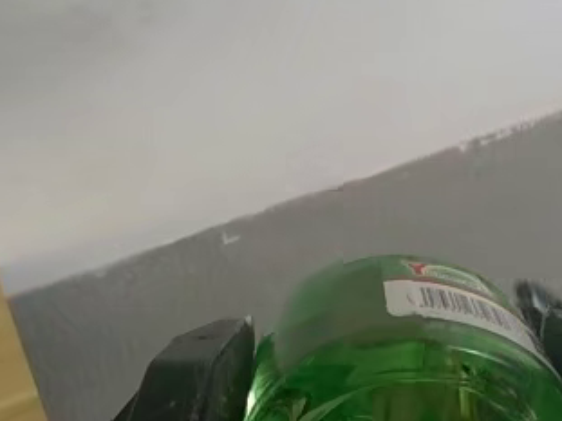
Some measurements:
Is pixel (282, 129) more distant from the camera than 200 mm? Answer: Yes
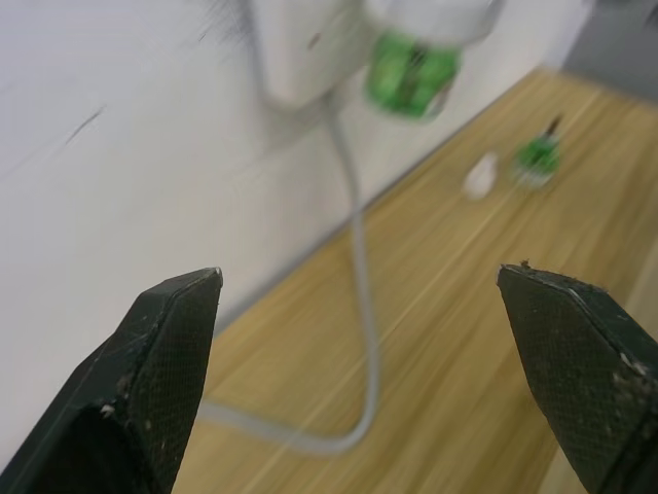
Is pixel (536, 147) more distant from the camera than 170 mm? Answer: Yes
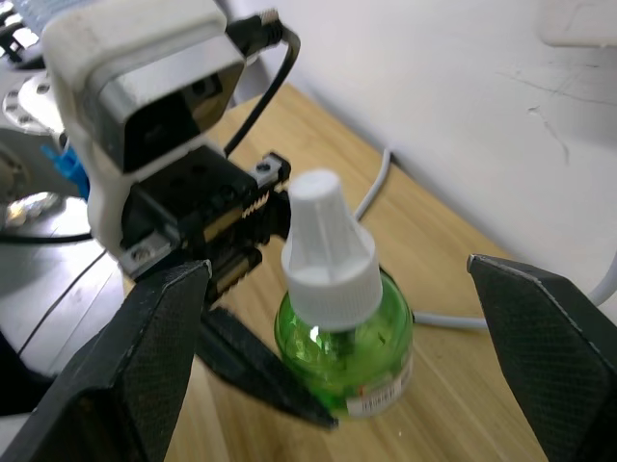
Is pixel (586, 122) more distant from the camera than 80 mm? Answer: Yes
